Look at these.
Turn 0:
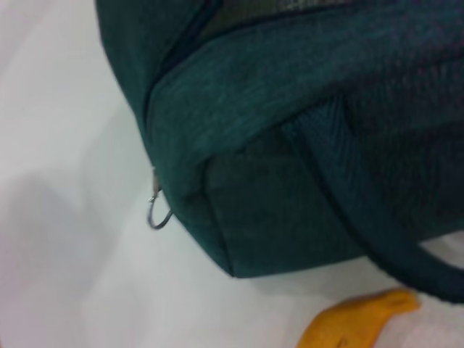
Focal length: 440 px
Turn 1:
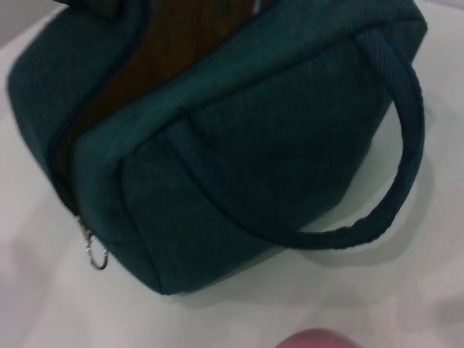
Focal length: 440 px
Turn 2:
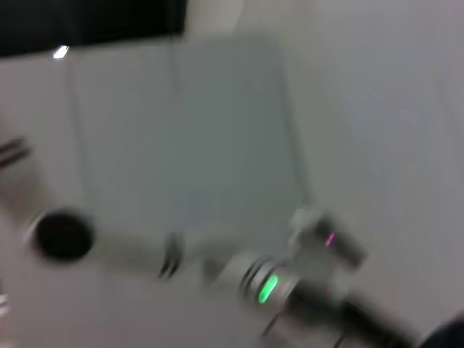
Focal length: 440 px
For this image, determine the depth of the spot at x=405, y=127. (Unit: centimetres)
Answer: 77.7 cm
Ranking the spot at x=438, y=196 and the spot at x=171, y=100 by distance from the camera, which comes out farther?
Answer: the spot at x=171, y=100
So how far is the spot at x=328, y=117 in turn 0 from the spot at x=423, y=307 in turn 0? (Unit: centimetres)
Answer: 18.8 cm
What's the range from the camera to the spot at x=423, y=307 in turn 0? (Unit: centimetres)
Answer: 27.1 cm
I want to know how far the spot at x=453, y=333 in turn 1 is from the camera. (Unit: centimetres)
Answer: 29.9 cm
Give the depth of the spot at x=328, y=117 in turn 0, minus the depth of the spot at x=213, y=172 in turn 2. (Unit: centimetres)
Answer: -101.9 cm
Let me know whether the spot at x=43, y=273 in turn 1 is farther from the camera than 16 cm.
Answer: yep
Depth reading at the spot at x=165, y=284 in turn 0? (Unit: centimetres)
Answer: 30.9 cm
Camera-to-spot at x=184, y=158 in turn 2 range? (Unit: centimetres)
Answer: 115.3 cm
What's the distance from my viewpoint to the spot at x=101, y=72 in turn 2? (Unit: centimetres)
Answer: 117.0 cm
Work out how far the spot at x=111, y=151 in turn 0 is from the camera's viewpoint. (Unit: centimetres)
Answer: 36.3 cm
